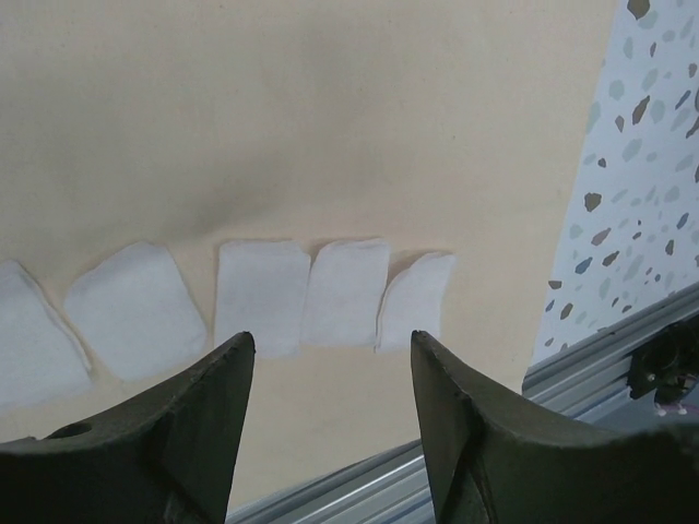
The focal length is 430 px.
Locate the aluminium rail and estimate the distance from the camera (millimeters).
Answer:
(590, 371), 422 millimeters

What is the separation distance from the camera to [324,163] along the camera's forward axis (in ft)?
0.703

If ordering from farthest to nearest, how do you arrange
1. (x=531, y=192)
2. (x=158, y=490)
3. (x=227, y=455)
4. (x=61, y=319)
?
(x=531, y=192) > (x=61, y=319) > (x=227, y=455) > (x=158, y=490)

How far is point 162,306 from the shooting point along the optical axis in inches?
8.12

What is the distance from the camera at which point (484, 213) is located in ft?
0.898

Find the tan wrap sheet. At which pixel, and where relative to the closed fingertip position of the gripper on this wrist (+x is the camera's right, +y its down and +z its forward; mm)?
[328, 131], offset (-6, -90, 60)

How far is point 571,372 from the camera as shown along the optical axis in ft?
1.342

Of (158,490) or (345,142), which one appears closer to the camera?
(158,490)

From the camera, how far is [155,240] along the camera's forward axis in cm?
19.4

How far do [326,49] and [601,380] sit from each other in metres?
0.424

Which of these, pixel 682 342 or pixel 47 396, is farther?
pixel 682 342

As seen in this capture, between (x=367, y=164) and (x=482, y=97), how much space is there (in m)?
0.078

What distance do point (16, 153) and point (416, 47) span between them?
0.179m

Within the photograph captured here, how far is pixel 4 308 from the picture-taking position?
176 mm

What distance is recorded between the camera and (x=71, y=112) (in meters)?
0.162

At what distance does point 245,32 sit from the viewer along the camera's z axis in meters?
0.176

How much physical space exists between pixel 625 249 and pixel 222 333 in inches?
13.18

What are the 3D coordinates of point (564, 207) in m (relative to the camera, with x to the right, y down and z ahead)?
(0.150, -0.042, 0.305)

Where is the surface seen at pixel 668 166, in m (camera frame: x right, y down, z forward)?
(0.252, -0.080, 0.340)
